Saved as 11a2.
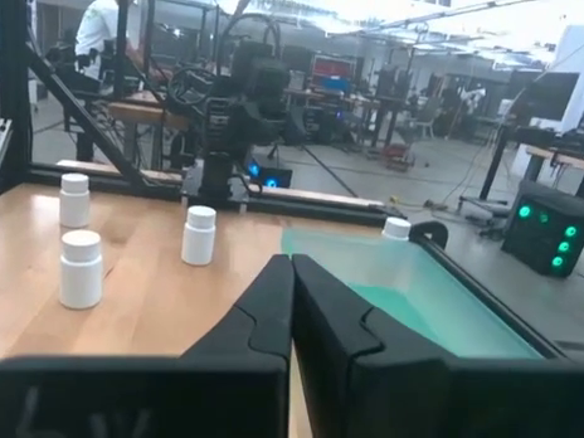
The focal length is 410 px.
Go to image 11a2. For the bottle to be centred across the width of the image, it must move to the right.
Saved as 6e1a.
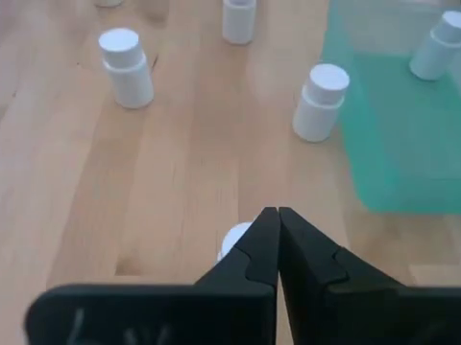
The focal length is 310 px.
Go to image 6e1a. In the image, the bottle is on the right.
